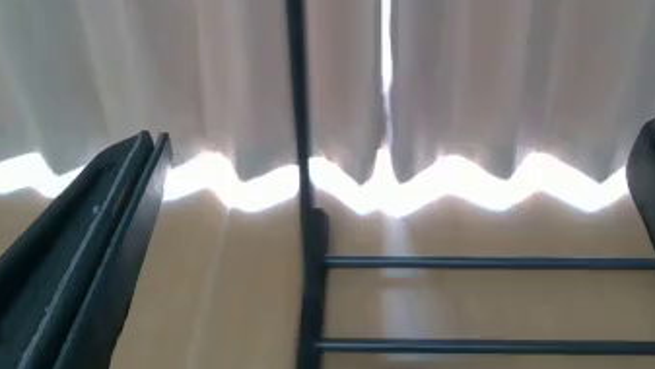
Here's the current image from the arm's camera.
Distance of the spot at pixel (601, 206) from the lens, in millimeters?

1148

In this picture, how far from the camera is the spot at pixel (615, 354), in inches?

35.3

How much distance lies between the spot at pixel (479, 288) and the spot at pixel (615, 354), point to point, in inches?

8.6

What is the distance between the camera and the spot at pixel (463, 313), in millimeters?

972

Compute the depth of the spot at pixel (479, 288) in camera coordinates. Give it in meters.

1.009

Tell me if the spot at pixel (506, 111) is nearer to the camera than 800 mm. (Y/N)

N.

